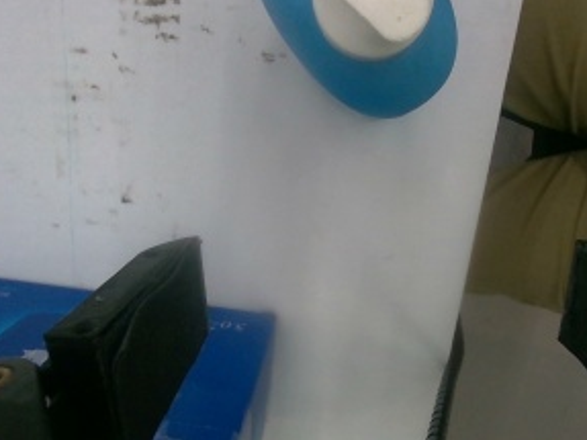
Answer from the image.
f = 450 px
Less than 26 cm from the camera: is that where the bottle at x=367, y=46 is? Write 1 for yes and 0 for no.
1
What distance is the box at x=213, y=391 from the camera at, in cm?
About 25.0 cm.
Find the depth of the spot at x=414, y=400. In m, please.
About 0.358 m.
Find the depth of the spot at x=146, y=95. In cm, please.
About 32.0 cm.
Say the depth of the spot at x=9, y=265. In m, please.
About 0.360 m.
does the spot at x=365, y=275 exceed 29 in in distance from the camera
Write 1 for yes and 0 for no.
0
